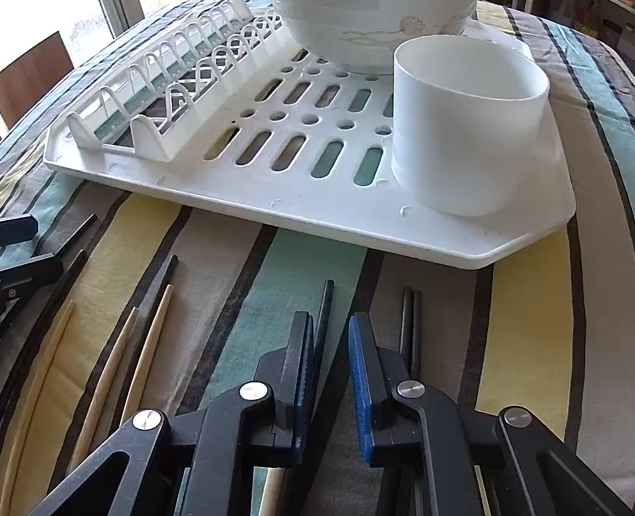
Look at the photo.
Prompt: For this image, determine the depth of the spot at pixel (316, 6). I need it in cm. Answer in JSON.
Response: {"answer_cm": 16.7}

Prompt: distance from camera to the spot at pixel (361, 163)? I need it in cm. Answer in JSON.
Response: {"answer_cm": 17.7}

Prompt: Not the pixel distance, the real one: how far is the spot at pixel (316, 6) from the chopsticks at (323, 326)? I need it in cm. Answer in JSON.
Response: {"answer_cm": 17.8}

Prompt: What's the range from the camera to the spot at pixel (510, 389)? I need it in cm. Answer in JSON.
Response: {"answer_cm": 11.7}

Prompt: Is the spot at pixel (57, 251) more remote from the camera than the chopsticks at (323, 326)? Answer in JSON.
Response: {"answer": true}

